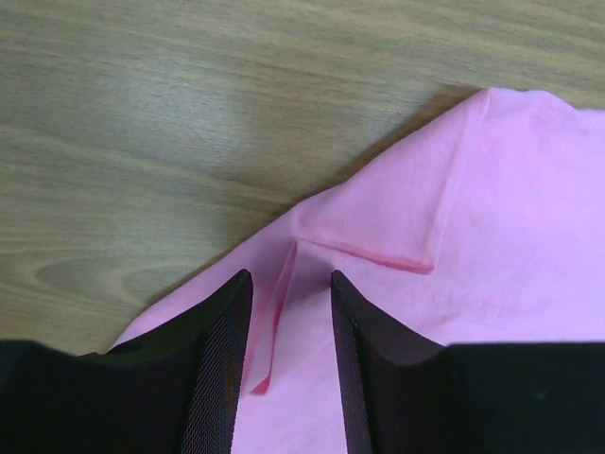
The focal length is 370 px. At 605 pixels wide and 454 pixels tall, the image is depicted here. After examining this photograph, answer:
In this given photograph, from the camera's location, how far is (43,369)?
0.04 m

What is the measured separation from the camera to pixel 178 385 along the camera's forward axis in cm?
6.3

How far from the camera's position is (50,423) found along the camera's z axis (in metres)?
0.04

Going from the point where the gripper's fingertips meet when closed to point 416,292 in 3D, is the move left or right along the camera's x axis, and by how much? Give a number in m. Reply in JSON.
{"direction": "right", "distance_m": 0.059}

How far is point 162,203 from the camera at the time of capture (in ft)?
0.51

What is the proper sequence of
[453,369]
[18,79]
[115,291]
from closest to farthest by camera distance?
[453,369] < [18,79] < [115,291]

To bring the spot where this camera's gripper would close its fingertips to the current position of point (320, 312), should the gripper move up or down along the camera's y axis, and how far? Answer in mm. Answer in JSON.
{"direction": "down", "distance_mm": 19}

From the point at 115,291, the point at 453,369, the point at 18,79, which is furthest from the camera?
the point at 115,291

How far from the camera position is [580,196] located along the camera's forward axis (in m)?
0.17

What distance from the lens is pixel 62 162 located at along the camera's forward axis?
0.478 ft

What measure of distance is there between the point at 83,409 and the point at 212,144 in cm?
11.9

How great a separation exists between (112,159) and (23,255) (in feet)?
0.20

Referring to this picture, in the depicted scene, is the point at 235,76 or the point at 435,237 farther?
the point at 435,237

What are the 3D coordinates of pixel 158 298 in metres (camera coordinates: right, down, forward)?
(-0.066, 0.030, 0.167)

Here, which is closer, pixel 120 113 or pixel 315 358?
pixel 120 113

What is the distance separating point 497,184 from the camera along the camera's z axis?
16.2 centimetres

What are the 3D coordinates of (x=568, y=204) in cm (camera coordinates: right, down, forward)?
(12.1, -1.2, 16.8)

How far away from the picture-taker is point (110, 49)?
0.443 ft

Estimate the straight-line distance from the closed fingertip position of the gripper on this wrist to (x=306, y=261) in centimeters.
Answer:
1.5

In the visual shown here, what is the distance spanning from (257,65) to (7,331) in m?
0.16

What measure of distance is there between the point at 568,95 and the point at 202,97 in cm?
15.1

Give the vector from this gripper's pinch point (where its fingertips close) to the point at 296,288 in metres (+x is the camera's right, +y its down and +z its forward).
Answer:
(0.002, 0.007, 0.017)

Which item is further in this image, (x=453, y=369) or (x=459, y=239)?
(x=459, y=239)

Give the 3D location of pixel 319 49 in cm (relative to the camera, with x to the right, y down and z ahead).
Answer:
(0.6, -6.9, 14.0)

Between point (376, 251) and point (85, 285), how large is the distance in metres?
0.13

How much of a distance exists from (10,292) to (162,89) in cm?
11.2

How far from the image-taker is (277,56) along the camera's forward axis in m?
0.14
